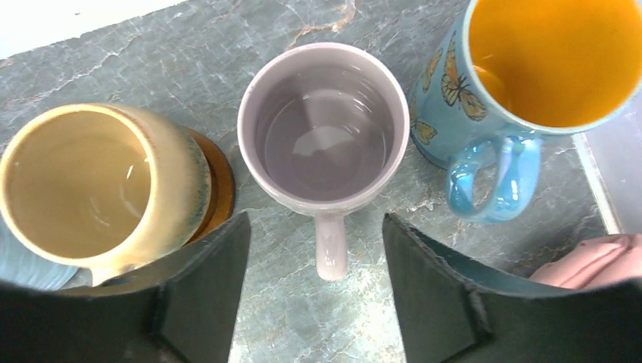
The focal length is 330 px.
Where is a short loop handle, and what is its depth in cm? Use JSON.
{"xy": [515, 147], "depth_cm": 15.5}
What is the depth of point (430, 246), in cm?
10.1
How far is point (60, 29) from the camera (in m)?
0.287
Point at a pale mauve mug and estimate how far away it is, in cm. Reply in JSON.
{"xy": [324, 130], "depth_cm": 25.1}
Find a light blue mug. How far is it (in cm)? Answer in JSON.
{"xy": [469, 135], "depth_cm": 18.5}
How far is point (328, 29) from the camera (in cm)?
27.3
